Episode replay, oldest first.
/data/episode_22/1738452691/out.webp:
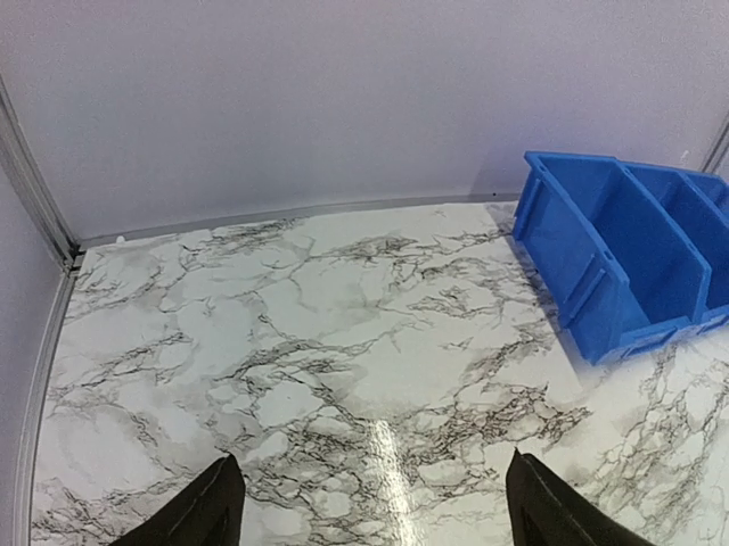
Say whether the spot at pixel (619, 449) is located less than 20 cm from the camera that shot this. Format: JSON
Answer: {"estimate": false}
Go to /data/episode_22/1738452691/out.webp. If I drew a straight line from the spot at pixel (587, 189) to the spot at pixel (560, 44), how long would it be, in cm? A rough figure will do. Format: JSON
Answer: {"estimate_cm": 19}
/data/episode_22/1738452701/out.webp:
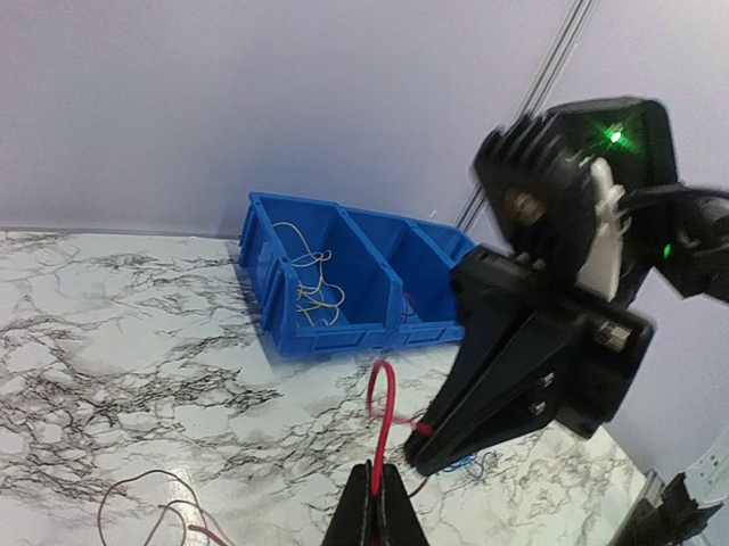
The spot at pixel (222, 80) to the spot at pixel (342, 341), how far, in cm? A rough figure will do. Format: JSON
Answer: {"estimate_cm": 41}
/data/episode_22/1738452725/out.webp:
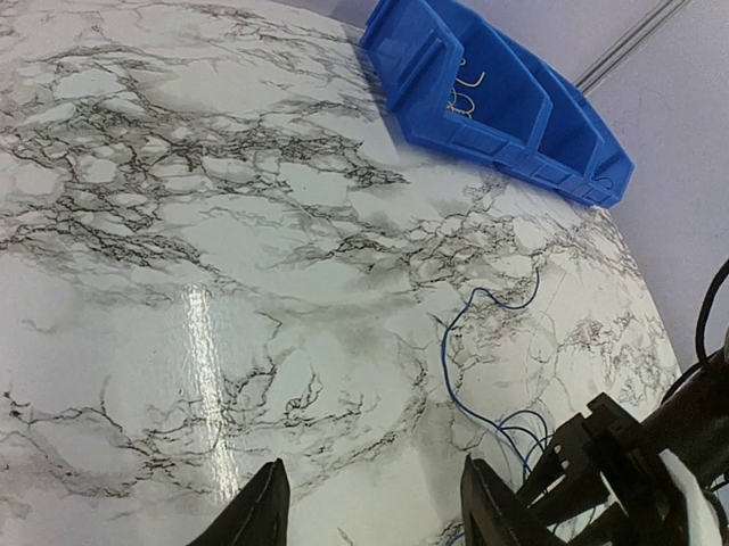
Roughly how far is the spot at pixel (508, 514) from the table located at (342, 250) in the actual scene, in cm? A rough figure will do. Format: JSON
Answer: {"estimate_cm": 22}
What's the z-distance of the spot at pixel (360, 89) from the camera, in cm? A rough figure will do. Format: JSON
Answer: {"estimate_cm": 39}
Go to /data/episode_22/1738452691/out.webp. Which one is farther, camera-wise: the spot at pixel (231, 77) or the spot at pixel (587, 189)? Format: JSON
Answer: {"estimate": "spot at pixel (587, 189)"}
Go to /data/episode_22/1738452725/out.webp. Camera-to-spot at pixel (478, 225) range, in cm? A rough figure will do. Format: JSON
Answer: {"estimate_cm": 37}
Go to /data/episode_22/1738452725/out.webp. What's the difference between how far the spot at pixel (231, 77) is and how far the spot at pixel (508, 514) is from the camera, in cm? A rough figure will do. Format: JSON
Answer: {"estimate_cm": 23}
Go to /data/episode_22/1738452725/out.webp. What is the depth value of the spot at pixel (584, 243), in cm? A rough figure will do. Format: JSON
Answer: {"estimate_cm": 51}
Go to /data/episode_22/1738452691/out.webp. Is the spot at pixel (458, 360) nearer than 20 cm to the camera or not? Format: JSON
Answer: {"estimate": false}
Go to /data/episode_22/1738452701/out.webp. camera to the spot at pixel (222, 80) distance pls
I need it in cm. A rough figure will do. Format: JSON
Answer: {"estimate_cm": 47}
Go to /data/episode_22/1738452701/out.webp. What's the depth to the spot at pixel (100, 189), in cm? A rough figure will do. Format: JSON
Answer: {"estimate_cm": 47}
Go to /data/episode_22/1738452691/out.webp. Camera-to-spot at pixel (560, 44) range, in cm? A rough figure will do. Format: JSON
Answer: {"estimate_cm": 38}
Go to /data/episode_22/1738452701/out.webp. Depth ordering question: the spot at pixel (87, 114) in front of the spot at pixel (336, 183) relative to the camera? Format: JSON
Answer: {"estimate": true}
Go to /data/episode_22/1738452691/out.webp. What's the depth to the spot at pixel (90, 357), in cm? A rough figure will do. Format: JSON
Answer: {"estimate_cm": 33}
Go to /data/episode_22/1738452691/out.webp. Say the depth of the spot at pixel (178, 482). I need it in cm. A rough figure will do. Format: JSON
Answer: {"estimate_cm": 26}
